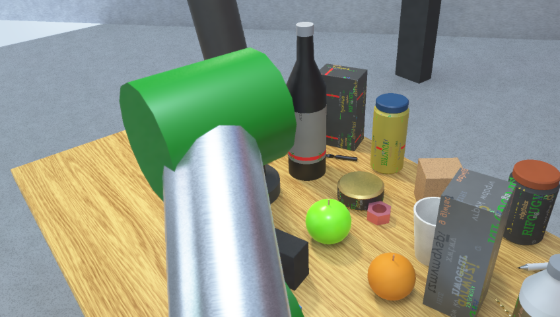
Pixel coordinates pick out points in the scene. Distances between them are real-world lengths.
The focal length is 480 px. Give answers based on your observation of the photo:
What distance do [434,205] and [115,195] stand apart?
23.31 inches

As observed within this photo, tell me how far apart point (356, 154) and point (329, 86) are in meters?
0.16

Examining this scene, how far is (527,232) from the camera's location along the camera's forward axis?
0.75m

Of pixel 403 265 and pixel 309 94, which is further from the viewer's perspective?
pixel 309 94

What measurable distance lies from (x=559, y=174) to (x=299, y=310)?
1.691 feet

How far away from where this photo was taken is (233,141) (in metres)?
0.28

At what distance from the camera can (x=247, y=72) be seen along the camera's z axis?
30.4cm

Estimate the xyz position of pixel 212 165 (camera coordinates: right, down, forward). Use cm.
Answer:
(-3.8, 0.4, 26.8)

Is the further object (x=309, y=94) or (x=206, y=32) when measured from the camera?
(x=309, y=94)

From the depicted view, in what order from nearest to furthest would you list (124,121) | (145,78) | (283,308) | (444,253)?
(283,308) < (145,78) < (124,121) < (444,253)

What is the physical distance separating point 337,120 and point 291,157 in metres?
0.15

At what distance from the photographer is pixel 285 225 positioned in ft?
2.76

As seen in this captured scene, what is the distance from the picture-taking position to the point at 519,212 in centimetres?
74.3

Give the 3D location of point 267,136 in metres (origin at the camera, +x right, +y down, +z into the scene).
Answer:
(-0.008, -0.014, 0.306)

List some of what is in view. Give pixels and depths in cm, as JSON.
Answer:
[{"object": "jar", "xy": [531, 201], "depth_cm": 72.2}, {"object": "box", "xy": [467, 242], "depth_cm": 58.9}]

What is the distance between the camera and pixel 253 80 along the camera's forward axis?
0.30 meters

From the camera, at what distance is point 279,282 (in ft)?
0.81

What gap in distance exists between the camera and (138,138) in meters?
0.31
